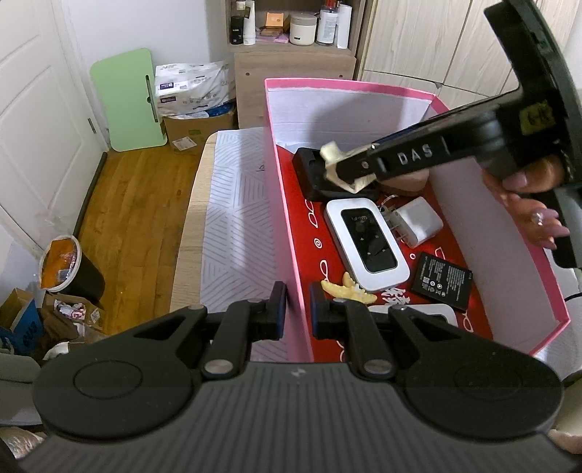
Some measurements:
Q1. What is the distance between the camera and the white plug adapter at column 418, row 220? Reply in plain English.
A1. The camera sees the white plug adapter at column 418, row 220 at a depth of 10.3 inches.

Q2. In this picture, how far from the camera is point column 294, row 55? Reply in plain English.
A2. Looking through the camera, point column 294, row 55 is about 33.2 inches away.

Q3. Give me the range from the camera to the green board at column 127, row 102. Reply in plain English.
A3. Measured from the camera, the green board at column 127, row 102 is 44.0 inches away.

Q4. Please report the distance between the lens and the black battery at column 441, row 282. Reply in plain English.
A4. Seen from the camera, the black battery at column 441, row 282 lies at a depth of 9.2 inches.

Q5. What distance is the white patterned tablecloth at column 236, row 204 from the camera at? Reply in plain English.
A5. Looking through the camera, the white patterned tablecloth at column 236, row 204 is about 11.2 inches away.

